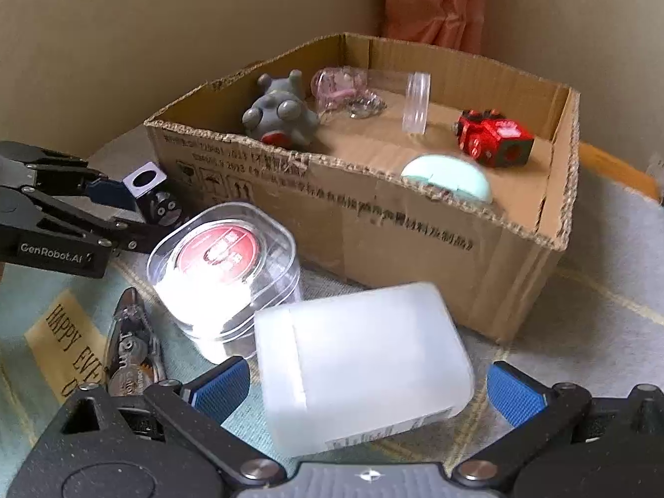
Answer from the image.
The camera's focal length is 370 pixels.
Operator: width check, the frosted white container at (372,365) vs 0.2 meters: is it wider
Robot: no
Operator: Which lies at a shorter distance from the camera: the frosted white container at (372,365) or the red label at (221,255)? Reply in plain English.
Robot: The frosted white container is nearer.
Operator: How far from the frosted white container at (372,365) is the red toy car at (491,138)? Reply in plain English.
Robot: It's about 0.206 meters.
